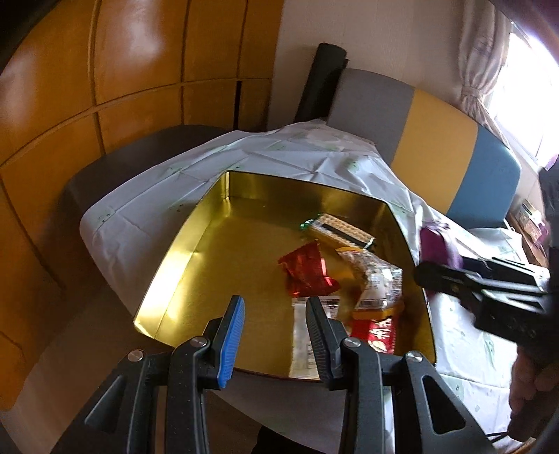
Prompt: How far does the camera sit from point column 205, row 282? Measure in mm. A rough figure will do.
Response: around 237 mm

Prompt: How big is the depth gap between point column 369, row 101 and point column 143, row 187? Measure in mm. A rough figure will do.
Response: around 431 mm

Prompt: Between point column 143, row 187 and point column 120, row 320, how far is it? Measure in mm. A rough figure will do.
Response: around 668 mm

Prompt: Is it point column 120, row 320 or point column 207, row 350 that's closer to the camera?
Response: point column 207, row 350

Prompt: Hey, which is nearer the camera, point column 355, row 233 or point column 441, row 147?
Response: point column 355, row 233

